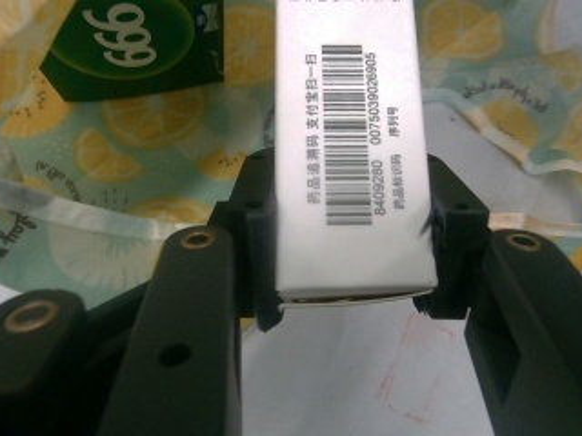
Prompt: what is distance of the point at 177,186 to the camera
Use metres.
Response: 0.184 m.

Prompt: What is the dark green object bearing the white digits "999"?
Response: A product box

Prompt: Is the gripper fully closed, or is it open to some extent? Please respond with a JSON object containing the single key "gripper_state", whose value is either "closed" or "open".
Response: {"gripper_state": "open"}

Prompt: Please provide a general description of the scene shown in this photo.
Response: A black gripper holds a white box printed with a barcode and Chinese text between its fingers. Behind it lies material with a fruit pattern on a pale green background, along with a dark green package at the upper left. A pale surface with faint red marks is visible at the lower right.

